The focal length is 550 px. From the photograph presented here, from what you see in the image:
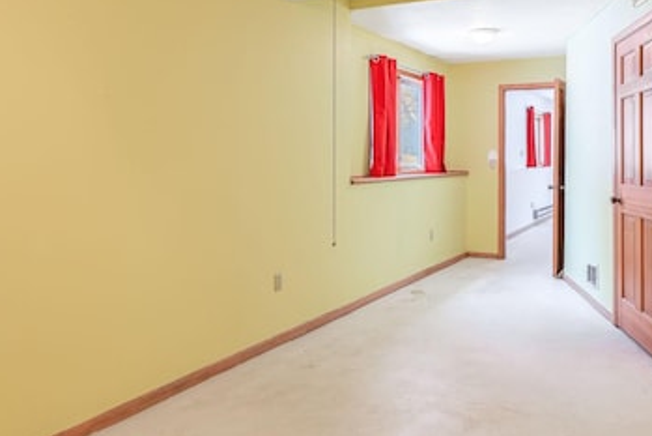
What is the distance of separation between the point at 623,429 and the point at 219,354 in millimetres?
2142

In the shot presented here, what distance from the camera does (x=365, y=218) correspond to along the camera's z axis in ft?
15.0

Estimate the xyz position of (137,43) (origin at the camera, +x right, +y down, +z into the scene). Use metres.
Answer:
(-0.88, -0.84, 2.75)

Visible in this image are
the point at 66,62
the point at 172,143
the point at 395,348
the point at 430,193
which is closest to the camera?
the point at 66,62

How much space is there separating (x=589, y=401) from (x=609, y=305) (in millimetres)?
1458

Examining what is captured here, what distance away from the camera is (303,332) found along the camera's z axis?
394 centimetres

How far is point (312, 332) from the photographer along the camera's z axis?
399 centimetres

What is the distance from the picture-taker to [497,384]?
2.94 meters

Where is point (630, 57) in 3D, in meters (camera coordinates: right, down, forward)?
(1.99, -1.04, 3.23)

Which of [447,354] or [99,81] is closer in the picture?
[99,81]

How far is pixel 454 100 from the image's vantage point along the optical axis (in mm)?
6209

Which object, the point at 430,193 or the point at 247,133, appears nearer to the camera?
the point at 247,133

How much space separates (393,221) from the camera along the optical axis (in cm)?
498

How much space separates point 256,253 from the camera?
3559 mm

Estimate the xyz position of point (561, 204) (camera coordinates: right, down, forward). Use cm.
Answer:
(234, -12, 517)

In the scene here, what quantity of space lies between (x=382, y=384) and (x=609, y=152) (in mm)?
2336

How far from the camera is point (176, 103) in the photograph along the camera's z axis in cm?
297

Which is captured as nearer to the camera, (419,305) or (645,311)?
(645,311)

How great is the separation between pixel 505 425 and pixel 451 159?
4212mm

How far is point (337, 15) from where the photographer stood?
160 inches

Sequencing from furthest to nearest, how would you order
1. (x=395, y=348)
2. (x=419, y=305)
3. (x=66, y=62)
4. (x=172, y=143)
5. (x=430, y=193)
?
1. (x=430, y=193)
2. (x=419, y=305)
3. (x=395, y=348)
4. (x=172, y=143)
5. (x=66, y=62)

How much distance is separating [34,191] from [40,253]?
0.82 feet

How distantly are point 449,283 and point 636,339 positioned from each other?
203 cm
